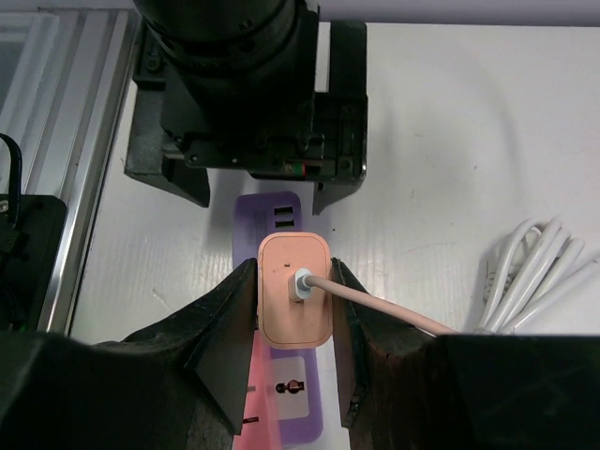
Guess how far the point at (182, 257) is from the lens.
Answer: about 277 millimetres
Is the point at (307, 306) less than 200 millimetres away from where the picture was taken?
Answer: yes
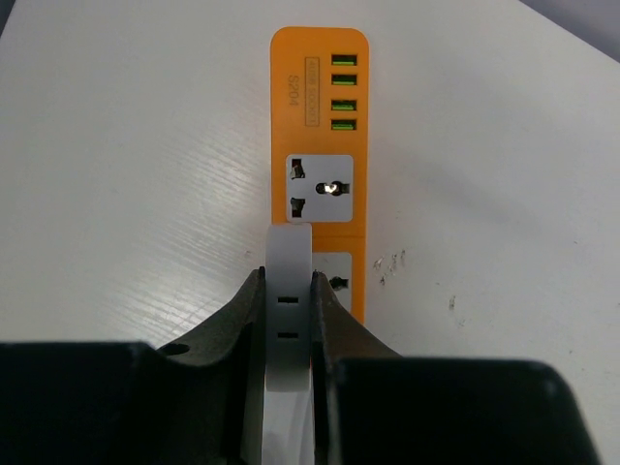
Guess how far the point at (444, 168) is from the lens.
Answer: about 224 millimetres
Is the point at (213, 76) less than 500 millimetres away from where the picture was taken?
Answer: yes
